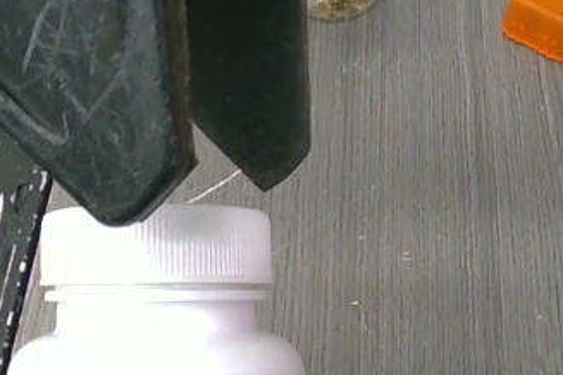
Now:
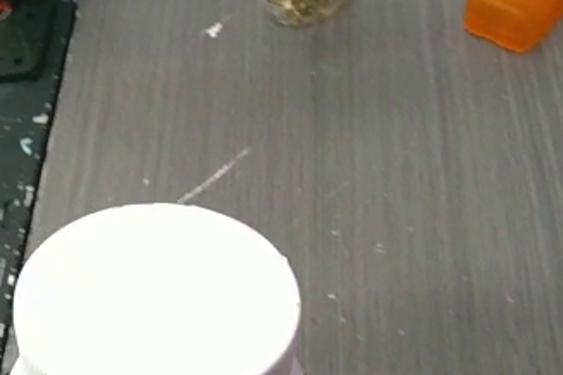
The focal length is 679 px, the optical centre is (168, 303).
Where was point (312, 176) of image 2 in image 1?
[339, 177]
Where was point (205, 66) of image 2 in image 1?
hidden
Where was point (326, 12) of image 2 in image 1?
[360, 8]
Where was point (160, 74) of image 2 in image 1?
hidden
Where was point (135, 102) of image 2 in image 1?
hidden
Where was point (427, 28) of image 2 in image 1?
[464, 30]
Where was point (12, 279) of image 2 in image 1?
[24, 266]
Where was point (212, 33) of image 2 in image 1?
hidden
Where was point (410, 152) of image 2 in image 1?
[442, 158]
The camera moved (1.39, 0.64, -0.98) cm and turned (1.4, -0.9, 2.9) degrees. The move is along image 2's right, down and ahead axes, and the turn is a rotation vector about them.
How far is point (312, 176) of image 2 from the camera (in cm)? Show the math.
Match in image 1: (339, 177)
Lens distortion: small
With the camera's turn undone = (339, 177) rotated by (-1.4, 0.9, -2.9) degrees = (343, 185)
Parallax in x = 343 - 312 = 31 px
Pixels from centre = 343 - 168 = 175 px
Depth = (focal length * move right - pixels from centre * move ahead) / parallax = (679 * 1.39 - 175 * (-0.98)) / 31 = (943.81 - (-171.5)) / 31 = 1115.31 / 31 = 36.0 cm
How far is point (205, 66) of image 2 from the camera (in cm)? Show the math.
Match in image 1: hidden, so can't triangulate
Depth ≈ 41.0 cm
